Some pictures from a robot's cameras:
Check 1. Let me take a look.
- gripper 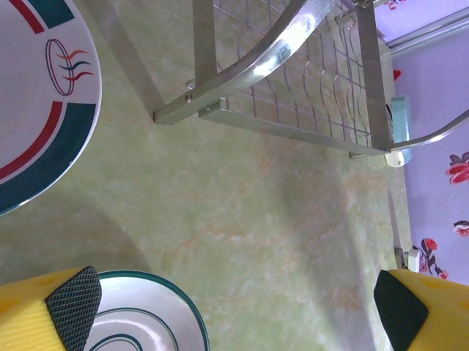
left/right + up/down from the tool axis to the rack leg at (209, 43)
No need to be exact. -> 0.03 m left, then 0.05 m up
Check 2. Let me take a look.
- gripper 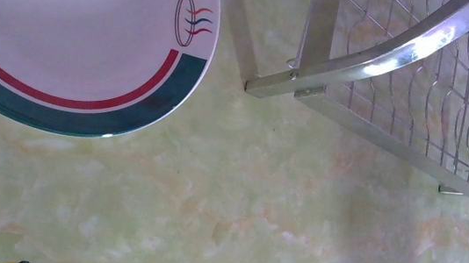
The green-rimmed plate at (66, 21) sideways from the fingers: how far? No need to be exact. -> 0.09 m left
